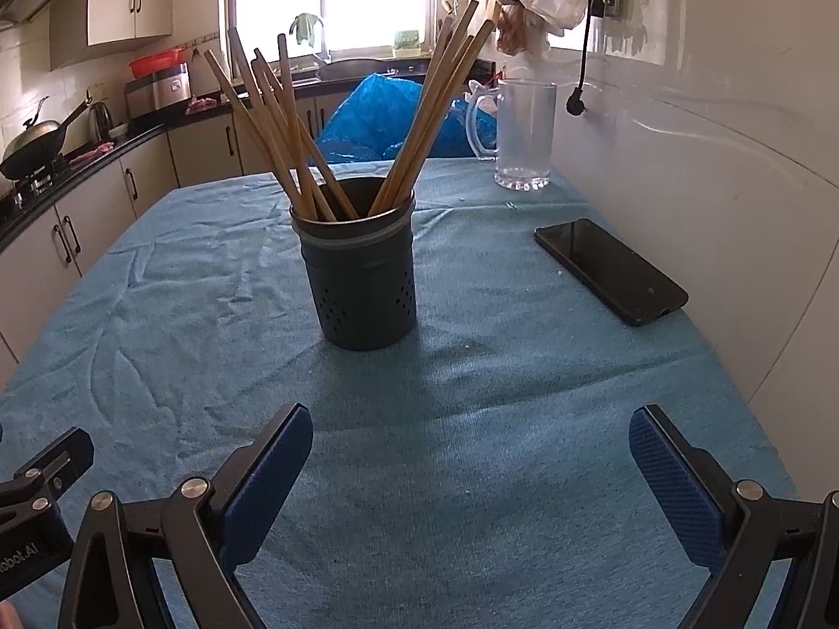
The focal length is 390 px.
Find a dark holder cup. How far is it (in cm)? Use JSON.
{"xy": [360, 267], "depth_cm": 22.2}
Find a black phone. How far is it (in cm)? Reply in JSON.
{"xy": [614, 272], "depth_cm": 33.7}
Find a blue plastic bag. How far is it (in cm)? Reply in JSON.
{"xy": [368, 128], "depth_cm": 78.9}
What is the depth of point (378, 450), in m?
0.20
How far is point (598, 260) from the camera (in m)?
0.35
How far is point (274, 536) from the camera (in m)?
0.15
